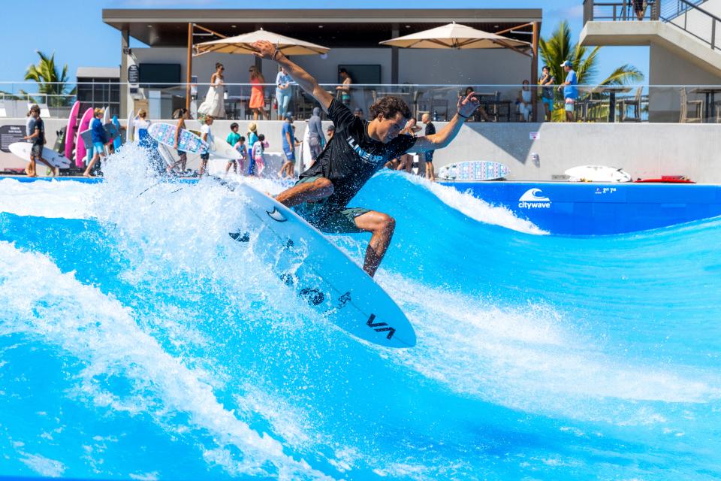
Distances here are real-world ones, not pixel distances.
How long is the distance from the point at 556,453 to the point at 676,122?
50.4 ft

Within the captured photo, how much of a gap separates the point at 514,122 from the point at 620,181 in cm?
282

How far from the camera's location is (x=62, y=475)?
306cm

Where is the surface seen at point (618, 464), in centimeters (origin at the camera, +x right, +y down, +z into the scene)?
(138, 119, 406)

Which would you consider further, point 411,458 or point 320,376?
point 320,376

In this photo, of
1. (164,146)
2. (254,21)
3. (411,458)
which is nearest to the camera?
(411,458)

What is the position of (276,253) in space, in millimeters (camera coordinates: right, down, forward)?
(-554, 86, 5000)

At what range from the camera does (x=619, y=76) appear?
101 ft

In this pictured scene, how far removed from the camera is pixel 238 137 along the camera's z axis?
16.8 metres

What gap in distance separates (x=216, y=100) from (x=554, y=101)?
783cm

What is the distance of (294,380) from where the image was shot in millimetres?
4648

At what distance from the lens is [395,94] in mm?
16906

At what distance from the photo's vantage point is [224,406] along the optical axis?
388 cm

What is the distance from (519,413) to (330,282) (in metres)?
1.46

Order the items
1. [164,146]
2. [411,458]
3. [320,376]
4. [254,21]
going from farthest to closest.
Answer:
[254,21], [164,146], [320,376], [411,458]

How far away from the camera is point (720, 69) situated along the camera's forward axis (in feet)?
65.8

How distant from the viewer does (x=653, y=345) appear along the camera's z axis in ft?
22.2

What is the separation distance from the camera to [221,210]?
16.1 ft

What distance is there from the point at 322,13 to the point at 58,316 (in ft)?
62.3

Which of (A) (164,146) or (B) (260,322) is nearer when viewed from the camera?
(B) (260,322)

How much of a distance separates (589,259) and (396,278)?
12.7 feet

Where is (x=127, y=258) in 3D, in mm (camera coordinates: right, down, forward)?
(-1660, 131, 5426)

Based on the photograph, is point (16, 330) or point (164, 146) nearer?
point (16, 330)
